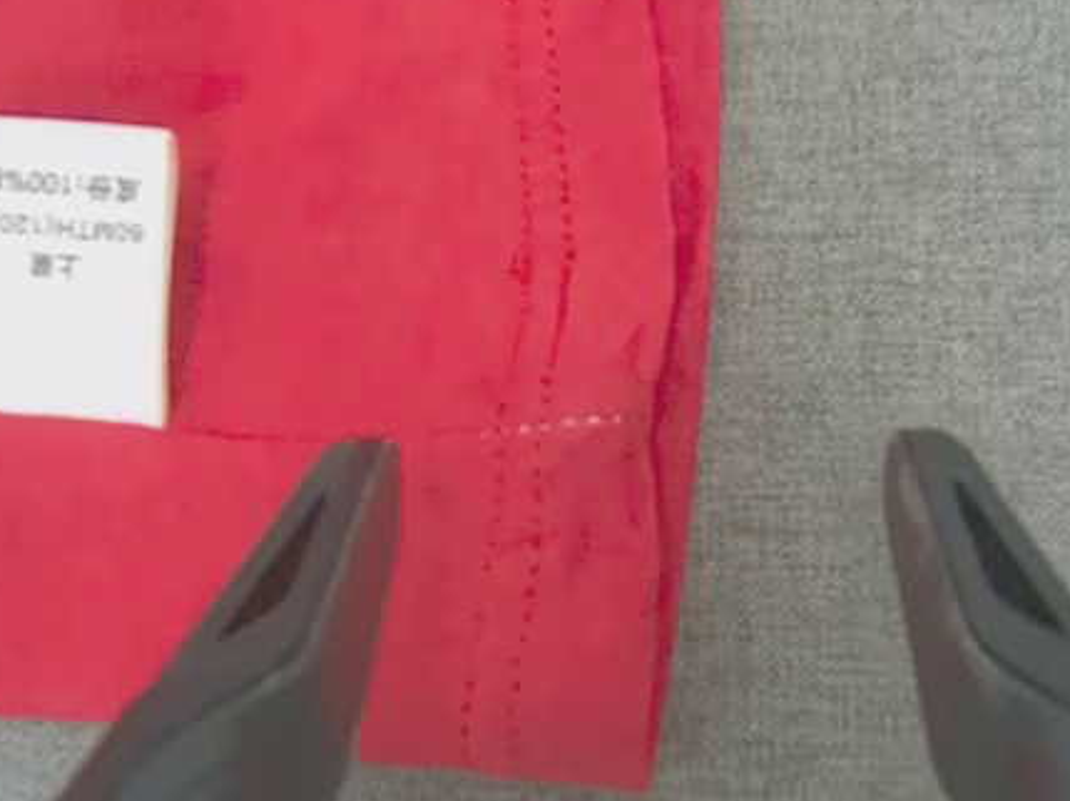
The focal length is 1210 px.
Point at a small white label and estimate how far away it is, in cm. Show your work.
Pixel: (53, 185)
Opposite edges: (43, 414), (65, 121)
Apparent size = √((65 - 43)² + (414 - 121)²) = 294 px
True size ≈ 3.2 cm
Depth = focal length × true size / apparent size = 1210 × 3.2 / 294 = 13.2 cm
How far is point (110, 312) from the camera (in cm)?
13.1
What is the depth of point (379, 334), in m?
0.139
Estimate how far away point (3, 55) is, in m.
0.139
